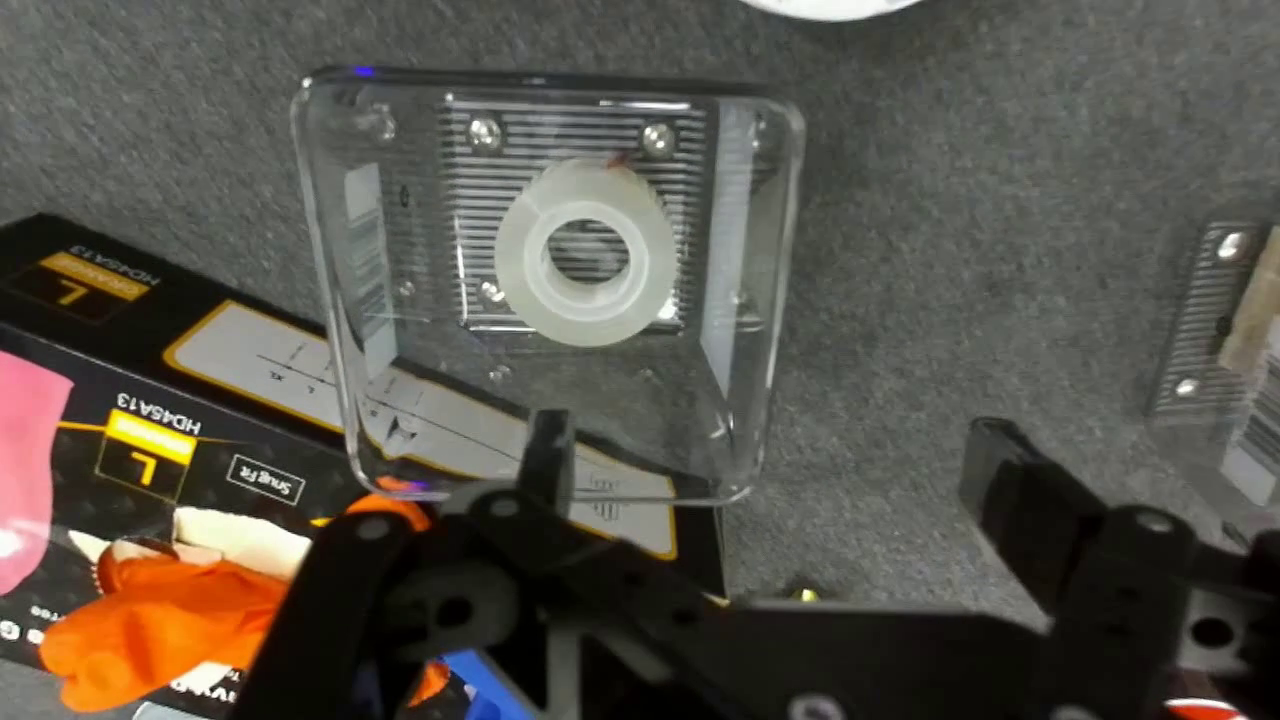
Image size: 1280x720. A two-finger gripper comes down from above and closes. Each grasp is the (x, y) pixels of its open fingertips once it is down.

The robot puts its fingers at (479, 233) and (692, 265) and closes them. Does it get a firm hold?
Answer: Yes

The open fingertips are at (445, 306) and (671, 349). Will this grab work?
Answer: No

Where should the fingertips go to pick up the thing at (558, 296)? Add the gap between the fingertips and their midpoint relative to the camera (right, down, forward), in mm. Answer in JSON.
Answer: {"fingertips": [[467, 227], [704, 272]], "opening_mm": 76, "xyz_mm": [-16, -36, 231]}

